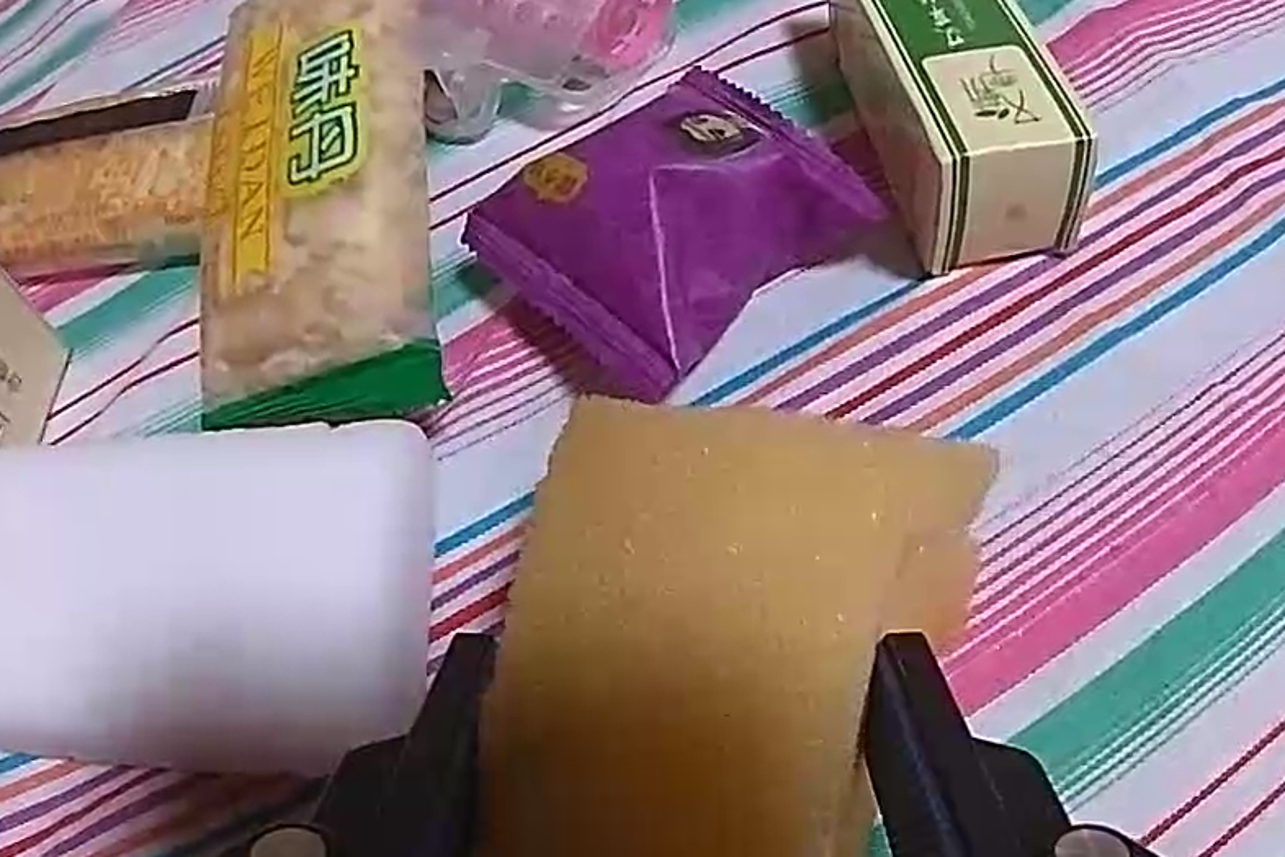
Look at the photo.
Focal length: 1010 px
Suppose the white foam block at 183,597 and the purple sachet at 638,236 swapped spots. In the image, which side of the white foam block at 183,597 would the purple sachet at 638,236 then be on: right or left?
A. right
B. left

B.

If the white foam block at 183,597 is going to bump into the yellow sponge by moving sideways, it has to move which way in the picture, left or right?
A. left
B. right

B.

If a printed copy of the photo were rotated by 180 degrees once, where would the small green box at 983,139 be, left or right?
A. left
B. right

A.

